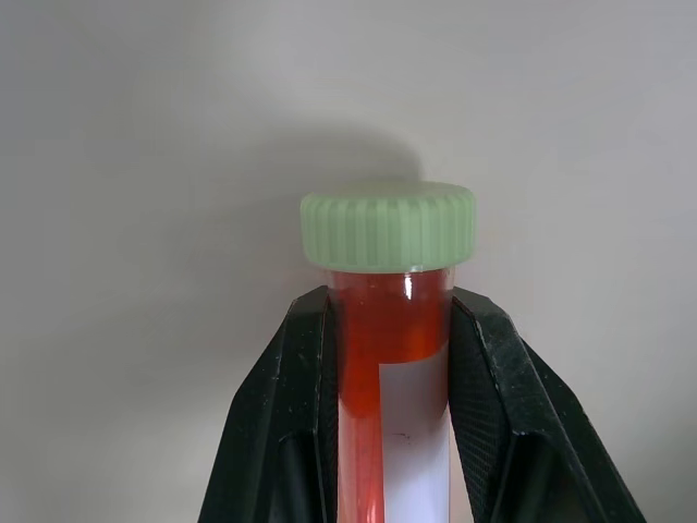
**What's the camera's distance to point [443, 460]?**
It's about 3.6 in away.

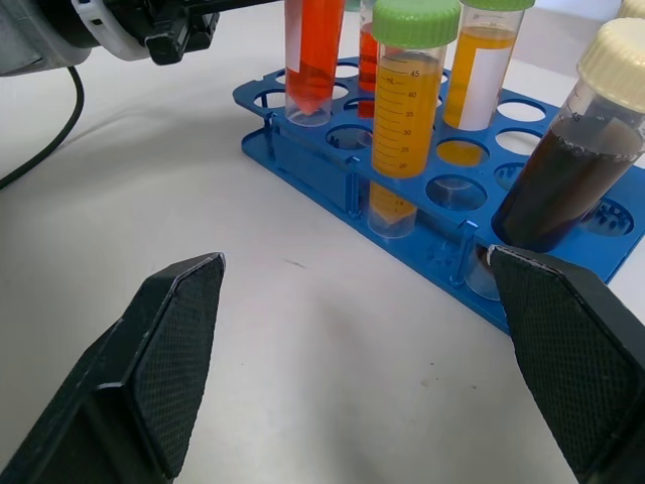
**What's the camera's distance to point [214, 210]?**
It's about 9.8 in away.

